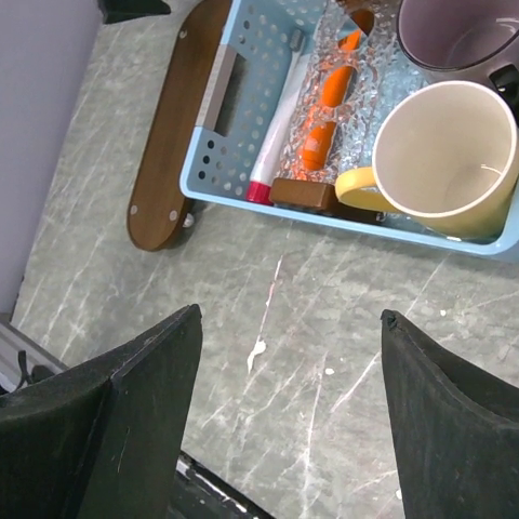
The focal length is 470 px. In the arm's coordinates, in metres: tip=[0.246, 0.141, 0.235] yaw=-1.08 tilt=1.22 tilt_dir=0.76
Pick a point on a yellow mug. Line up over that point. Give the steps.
Yellow mug: at (442, 172)
Where the gripper would land: (488, 352)
Gap right in the image ~ -0.011 m
Gap up in the image ~ 0.125 m
Image right, in the arm's axes = (cos(yaw), sin(yaw)) = (cos(-1.08), sin(-1.08)) = (0.471, -0.882)
Image up, in the arm's axes = (-sin(yaw), cos(yaw)) = (0.882, 0.471)
Move = gap right * image right + gap up * image up = -0.011 * (0.471, -0.882) + 0.125 * (0.882, 0.471) = (0.105, 0.069) m
Target = tip + move = (0.246, 0.141) + (0.105, 0.069) = (0.351, 0.210) m
Length of the move = sqrt(0.105**2 + 0.069**2) = 0.126 m
Lined up to begin with (within 0.02 m)? 0.126 >= 0.02, so no
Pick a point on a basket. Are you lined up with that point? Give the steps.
Basket: at (265, 26)
Where the gripper would land: (488, 352)
Gap right in the image ~ -0.164 m
Gap up in the image ~ 0.310 m
Image right, in the arm's axes = (cos(yaw), sin(yaw)) = (cos(-1.08), sin(-1.08)) = (0.471, -0.882)
Image up, in the arm's axes = (-sin(yaw), cos(yaw)) = (0.882, 0.471)
Move = gap right * image right + gap up * image up = -0.164 * (0.471, -0.882) + 0.310 * (0.882, 0.471) = (0.196, 0.291) m
Target = tip + move = (0.246, 0.141) + (0.196, 0.291) = (0.442, 0.432) m
Length of the move = sqrt(0.196**2 + 0.291**2) = 0.351 m
Lined up (within 0.02 m)? 0.351 >= 0.02, so no
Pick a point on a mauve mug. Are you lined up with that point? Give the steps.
Mauve mug: at (475, 40)
Where the gripper would land: (488, 352)
Gap right in the image ~ 0.017 m, after correcting for the viewing angle (in raw pixels, the point is left of the landing spot)
Gap up in the image ~ 0.232 m
Image right, in the arm's axes = (cos(yaw), sin(yaw)) = (cos(-1.08), sin(-1.08)) = (0.471, -0.882)
Image up, in the arm's axes = (-sin(yaw), cos(yaw)) = (0.882, 0.471)
Move = gap right * image right + gap up * image up = 0.017 * (0.471, -0.882) + 0.232 * (0.882, 0.471) = (0.213, 0.094) m
Target = tip + move = (0.246, 0.141) + (0.213, 0.094) = (0.459, 0.235) m
Length of the move = sqrt(0.213**2 + 0.094**2) = 0.233 m
Lined up (within 0.02 m)? 0.233 >= 0.02, so no
